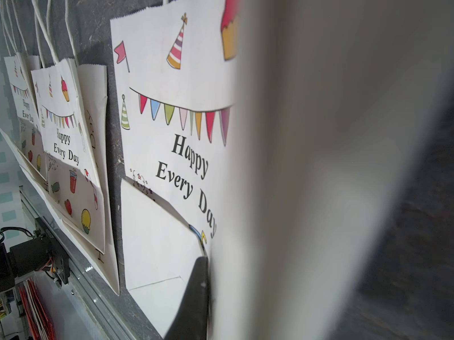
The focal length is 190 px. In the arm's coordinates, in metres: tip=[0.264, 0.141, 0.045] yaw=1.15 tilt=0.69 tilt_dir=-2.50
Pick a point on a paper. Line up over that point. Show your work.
Paper: at (73, 180)
Where the gripper would land: (237, 247)
Error right in the picture ≈ -0.253 m
Error up in the picture ≈ 0.004 m
Picture right, in the arm's axes = (cos(yaw), sin(yaw)) = (cos(1.15), sin(1.15)) = (0.408, 0.913)
Picture up, in the arm's axes = (-sin(yaw), cos(yaw)) = (-0.913, 0.408)
Move = error right × picture right + error up × picture up = -0.253 × (0.408, 0.913) + 0.004 × (-0.913, 0.408) = (-0.107, -0.229) m
New position = tip + move = (0.264, 0.141) + (-0.107, -0.229) = (0.157, -0.088) m
Length of the move = √((-0.107)² + (-0.229)²) = 0.253 m
Lined up to begin with (within 0.02 m)? 0.253 ≥ 0.02, so no
